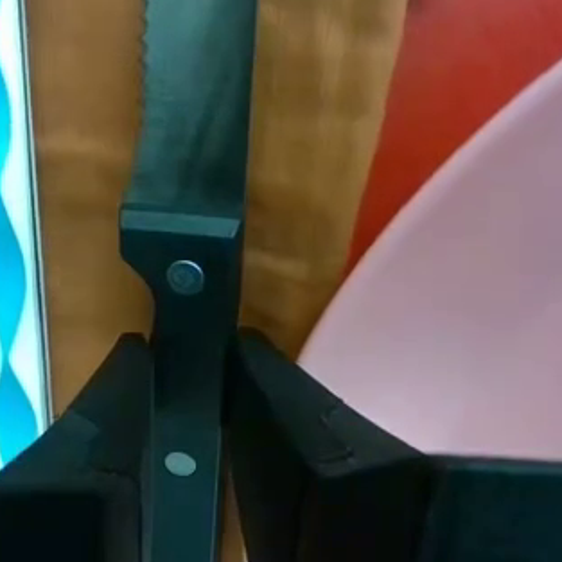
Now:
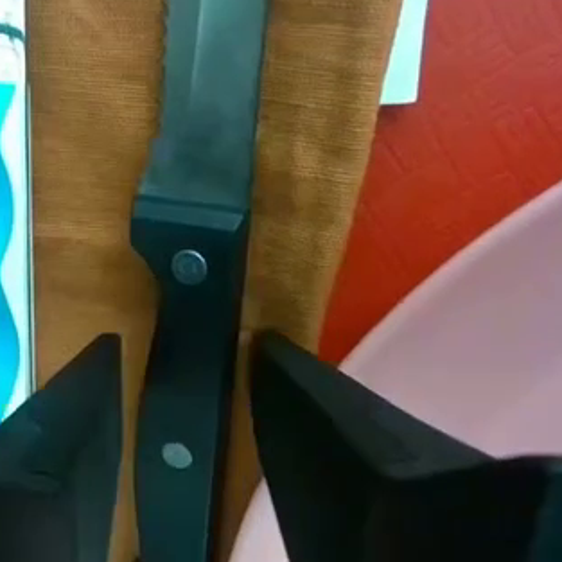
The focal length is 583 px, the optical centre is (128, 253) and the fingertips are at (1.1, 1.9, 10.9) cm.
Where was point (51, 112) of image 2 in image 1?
[46, 7]
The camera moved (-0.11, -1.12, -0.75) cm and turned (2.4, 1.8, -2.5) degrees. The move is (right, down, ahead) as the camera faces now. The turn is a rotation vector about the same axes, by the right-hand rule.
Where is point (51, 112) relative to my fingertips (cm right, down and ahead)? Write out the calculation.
Same point in image 1: (46, 7)
Lens distortion: small
Without the rotation = (46, 7) rotated by (-2.4, -1.8, 2.5) degrees = (39, 31)
Parallax in y = 31 - 112 = -81 px
Pixels from centre = 31 - 253 = -222 px
Depth = (focal length * move down - pixels from centre * move ahead) / parallax = (583 * (-1.12) - (-222) * (-0.75)) / (-81) = (-652.96 - 166.5) / (-81) = -819.46 / (-81) = 10.1 cm
Right of the camera = (x - centre x) * depth / focal length = (51 - 128) * 10.1 / 583 = -1.3 cm
Down from the camera = (y - centre y) * depth / focal length = (112 - 253) * 10.1 / 583 = -2.4 cm
From the fingertips = (right, down, depth) - fingertips = (-1.3, -2.4, 10.1) - (1.1, 1.9, 10.9) = (-2.4, -4.3, -0.8) cm
Between the fingers? no
